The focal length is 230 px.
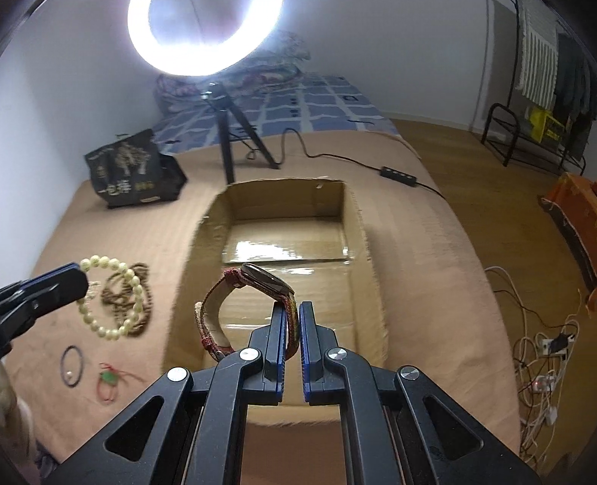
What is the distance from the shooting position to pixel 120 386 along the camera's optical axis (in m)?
0.178

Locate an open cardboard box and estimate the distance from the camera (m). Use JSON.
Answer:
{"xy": [358, 239], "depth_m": 0.240}

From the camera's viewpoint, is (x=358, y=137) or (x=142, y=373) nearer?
(x=142, y=373)

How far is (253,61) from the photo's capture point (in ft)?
2.644

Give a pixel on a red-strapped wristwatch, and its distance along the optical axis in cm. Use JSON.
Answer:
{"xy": [236, 303], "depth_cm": 24.8}

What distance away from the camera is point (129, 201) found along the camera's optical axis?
1.303 ft

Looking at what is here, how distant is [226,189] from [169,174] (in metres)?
0.177

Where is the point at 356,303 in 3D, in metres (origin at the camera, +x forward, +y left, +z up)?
(0.229, -0.060, -0.062)

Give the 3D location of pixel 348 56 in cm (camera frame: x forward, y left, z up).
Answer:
(112.0, -32.8, 118.9)

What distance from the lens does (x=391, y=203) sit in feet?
1.147

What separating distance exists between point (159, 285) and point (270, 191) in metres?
0.199

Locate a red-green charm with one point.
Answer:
[109,379]

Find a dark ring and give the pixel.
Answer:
(72,364)

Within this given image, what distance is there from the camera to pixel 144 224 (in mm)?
363

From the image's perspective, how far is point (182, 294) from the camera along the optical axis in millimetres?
197

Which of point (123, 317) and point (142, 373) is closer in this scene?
point (142, 373)

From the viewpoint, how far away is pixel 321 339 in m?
0.088

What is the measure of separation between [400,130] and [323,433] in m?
1.598

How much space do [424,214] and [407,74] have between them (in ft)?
4.932

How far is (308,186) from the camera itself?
29.3 cm
